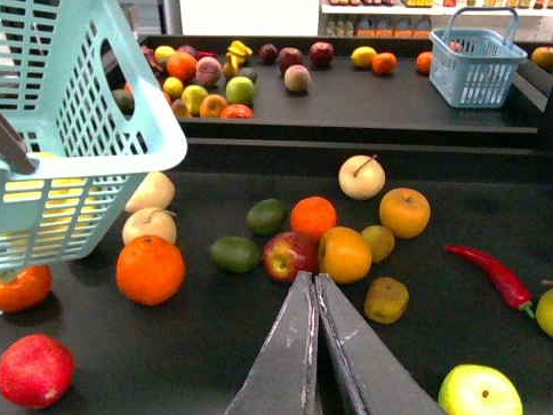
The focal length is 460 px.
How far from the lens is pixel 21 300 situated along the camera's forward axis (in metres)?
0.634

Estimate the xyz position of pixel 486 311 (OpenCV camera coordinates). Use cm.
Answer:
(30.6, 15.2, 67.1)

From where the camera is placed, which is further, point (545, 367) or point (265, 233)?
point (265, 233)

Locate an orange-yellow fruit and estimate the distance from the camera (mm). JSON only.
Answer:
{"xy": [343, 254], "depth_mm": 685}

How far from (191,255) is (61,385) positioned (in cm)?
29.4

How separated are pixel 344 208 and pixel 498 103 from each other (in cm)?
82.1

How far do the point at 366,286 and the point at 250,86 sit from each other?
0.837 metres

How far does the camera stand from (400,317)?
0.659 meters

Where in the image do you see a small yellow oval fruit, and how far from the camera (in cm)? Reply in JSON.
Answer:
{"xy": [377, 241], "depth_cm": 74.3}

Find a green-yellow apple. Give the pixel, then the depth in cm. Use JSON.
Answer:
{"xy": [480, 402], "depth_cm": 48.6}

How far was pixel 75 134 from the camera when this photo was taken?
1.740 ft

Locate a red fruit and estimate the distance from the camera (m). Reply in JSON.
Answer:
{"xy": [35, 370], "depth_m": 0.505}

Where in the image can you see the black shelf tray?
(181, 353)

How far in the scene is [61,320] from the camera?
650mm

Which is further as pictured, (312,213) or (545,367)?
(312,213)

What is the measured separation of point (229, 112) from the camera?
46.01 inches

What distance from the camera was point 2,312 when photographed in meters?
0.657

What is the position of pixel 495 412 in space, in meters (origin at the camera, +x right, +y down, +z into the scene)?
(0.226, 0.211, 0.479)

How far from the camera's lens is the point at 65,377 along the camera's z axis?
53.0cm

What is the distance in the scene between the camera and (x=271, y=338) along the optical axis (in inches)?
2.99

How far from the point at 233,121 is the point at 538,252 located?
0.691 meters

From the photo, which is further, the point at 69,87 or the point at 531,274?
the point at 531,274

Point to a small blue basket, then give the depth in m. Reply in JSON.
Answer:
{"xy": [474, 57], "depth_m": 1.309}
